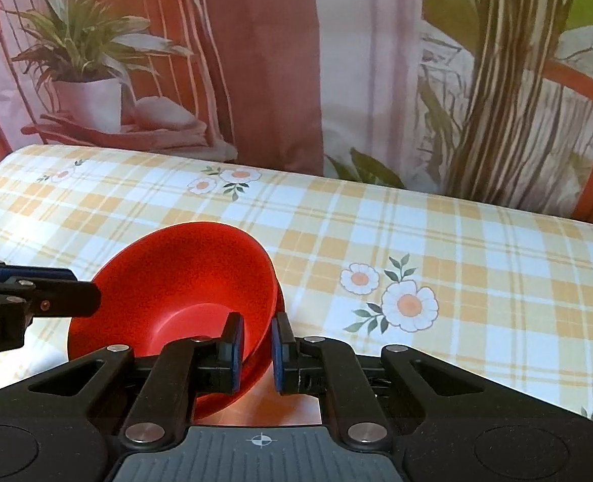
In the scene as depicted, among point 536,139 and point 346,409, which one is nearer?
point 346,409

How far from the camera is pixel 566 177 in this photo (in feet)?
0.97

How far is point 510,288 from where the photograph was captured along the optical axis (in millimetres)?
239

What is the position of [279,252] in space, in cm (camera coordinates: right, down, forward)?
(-1.2, 0.9, 27.6)

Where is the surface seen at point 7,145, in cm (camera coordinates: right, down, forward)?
(-60.5, -20.1, 60.7)

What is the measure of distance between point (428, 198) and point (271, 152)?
0.20 m

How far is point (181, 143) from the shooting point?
464 mm

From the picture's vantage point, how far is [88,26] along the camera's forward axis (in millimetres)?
356

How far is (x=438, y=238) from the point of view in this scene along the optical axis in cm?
27.8

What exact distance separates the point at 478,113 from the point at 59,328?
0.40 meters

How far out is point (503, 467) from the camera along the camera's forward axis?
0.148 ft

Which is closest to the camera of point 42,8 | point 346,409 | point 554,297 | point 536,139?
point 346,409

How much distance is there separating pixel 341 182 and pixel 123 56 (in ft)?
0.98

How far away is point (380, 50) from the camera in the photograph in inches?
11.79

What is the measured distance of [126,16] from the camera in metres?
0.34

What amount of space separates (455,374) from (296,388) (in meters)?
0.04

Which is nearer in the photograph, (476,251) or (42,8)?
(476,251)

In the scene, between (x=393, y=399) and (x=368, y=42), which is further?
(x=368, y=42)

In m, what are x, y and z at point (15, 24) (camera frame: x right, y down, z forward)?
(-0.408, -0.324, 0.374)

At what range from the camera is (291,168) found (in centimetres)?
44.1

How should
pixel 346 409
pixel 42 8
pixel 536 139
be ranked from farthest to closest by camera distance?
1. pixel 42 8
2. pixel 536 139
3. pixel 346 409

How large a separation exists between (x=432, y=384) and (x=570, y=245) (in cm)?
27.7

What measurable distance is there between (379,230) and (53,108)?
53.0cm
